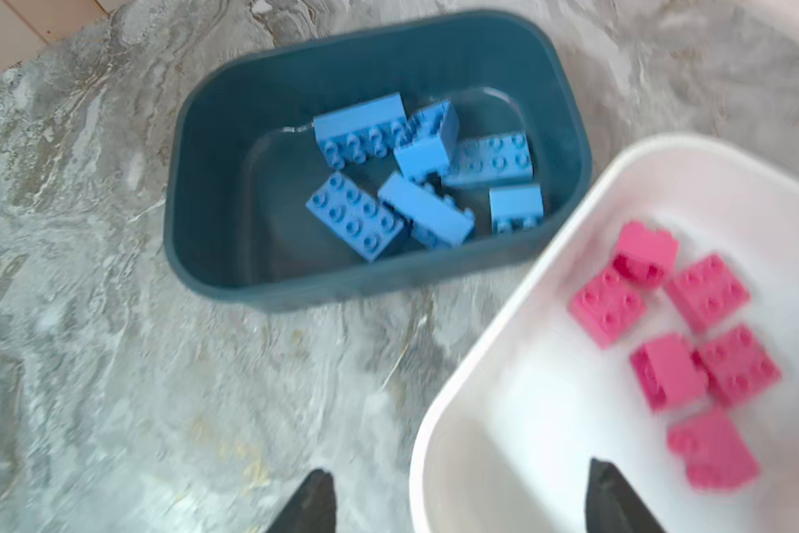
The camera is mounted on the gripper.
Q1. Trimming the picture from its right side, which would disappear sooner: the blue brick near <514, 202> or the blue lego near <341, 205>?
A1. the blue brick

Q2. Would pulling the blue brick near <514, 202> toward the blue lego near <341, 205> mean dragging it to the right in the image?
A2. no

